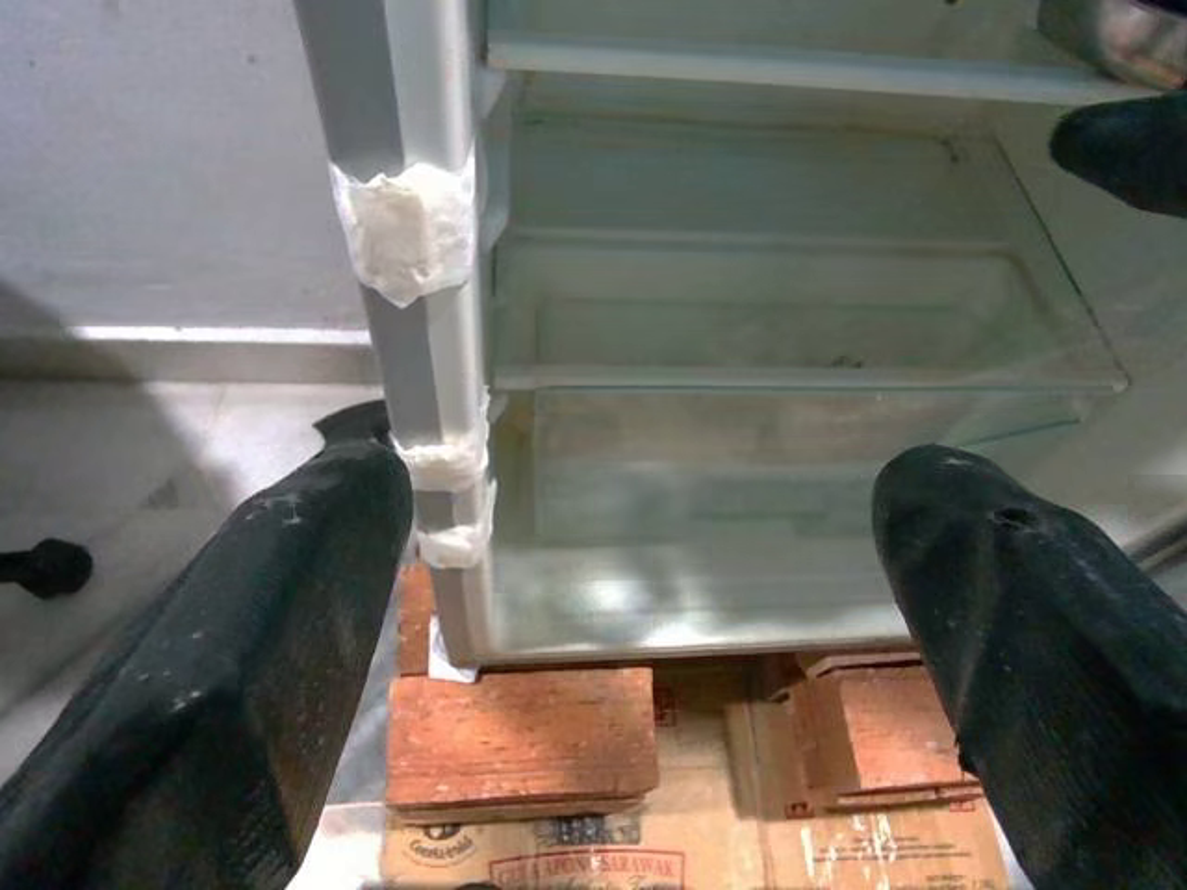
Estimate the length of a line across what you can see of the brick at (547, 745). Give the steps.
True size ≈ 20.3 cm
Endpoints: (387, 748), (658, 743)
Apparent size = √((658 − 387)² + (748 − 743)²) = 271 px
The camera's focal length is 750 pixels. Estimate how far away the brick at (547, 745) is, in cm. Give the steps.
Distance from the camera = focal length × true size ÷ apparent size = 750 × 20.3 ÷ 271 = 56.2 cm
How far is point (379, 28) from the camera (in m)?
0.151
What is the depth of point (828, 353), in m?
0.515
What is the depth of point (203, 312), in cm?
81.7
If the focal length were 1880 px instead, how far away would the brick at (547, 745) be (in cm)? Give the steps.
Distance from the camera = focal length × true size ÷ apparent size = 1880 × 20.3 ÷ 271 = 140.8 cm
